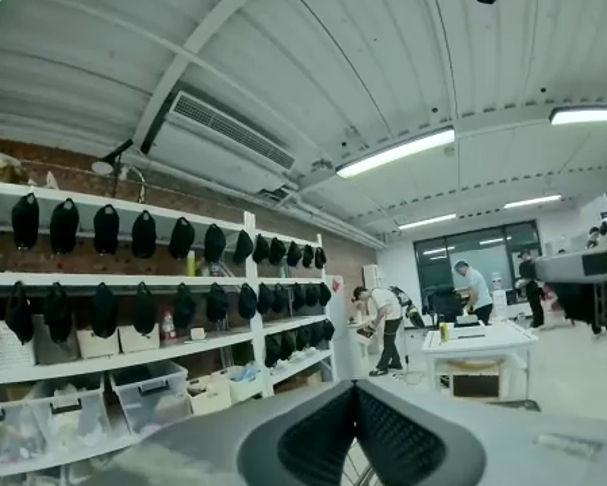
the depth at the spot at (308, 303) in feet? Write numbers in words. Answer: Seven feet.
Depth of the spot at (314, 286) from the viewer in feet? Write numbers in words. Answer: Seven feet.
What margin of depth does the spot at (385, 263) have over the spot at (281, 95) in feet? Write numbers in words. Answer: Eleven feet.
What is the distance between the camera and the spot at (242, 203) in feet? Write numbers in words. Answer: Eight feet.
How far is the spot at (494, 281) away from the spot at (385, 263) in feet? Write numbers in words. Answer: Nine feet.
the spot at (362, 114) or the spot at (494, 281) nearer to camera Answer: The spot at (362, 114).
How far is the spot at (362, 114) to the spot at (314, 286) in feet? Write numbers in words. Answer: Six feet.
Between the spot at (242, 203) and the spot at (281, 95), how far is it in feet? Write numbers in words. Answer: Four feet.
